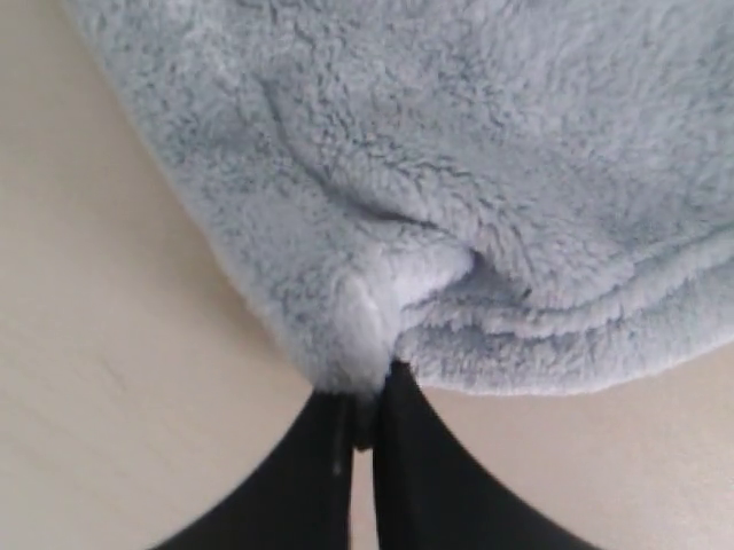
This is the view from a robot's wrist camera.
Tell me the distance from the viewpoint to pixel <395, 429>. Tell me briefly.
Somewhere near 0.087 meters.
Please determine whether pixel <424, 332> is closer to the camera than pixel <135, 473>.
yes
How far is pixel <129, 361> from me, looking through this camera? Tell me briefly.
Around 0.133 meters.
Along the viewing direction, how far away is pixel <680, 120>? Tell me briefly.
Close to 0.111 meters.
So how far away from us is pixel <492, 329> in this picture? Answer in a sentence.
I'd say 0.117 meters.
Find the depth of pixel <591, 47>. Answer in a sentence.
I'd estimate 0.106 meters.
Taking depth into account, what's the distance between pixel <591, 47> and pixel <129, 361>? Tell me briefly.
0.119 meters or so.
